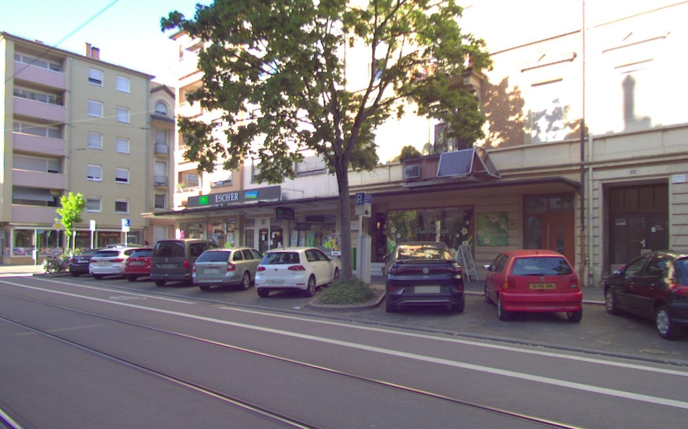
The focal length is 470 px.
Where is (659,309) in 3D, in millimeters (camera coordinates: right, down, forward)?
(5367, 1585, 7974)

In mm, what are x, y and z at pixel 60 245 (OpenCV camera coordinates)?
(-27626, 2979, 45471)

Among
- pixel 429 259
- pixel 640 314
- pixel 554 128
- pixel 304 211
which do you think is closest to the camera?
pixel 640 314

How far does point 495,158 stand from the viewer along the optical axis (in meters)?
17.6

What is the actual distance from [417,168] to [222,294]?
28.4 ft

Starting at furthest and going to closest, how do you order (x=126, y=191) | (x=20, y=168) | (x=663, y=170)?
(x=126, y=191)
(x=20, y=168)
(x=663, y=170)

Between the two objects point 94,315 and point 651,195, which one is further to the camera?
point 651,195

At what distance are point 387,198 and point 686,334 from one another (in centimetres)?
1203

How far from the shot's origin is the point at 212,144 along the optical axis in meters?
13.4

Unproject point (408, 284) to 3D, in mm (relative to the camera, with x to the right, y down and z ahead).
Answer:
(1419, 1512, 10276)

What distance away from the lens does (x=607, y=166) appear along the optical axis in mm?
15141

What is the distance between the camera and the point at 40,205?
130ft

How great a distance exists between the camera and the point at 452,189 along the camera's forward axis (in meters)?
16.5

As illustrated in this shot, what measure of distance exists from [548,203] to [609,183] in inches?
77.9

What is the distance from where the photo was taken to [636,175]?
1468cm

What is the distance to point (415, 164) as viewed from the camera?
60.9 feet

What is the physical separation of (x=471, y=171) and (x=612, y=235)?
5192mm

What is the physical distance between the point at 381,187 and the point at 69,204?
28.4 metres

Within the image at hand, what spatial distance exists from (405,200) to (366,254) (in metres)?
4.95

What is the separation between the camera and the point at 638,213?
15715 mm

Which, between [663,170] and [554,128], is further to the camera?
[554,128]

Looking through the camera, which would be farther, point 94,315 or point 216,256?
point 216,256

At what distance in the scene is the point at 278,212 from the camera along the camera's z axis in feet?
76.4
